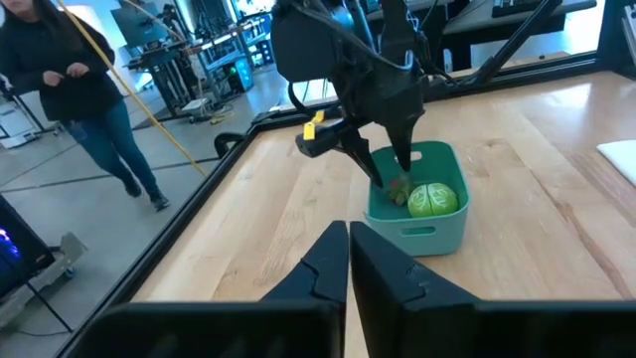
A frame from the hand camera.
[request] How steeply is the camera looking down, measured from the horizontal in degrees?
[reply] 30
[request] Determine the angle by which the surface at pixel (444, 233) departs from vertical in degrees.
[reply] 3
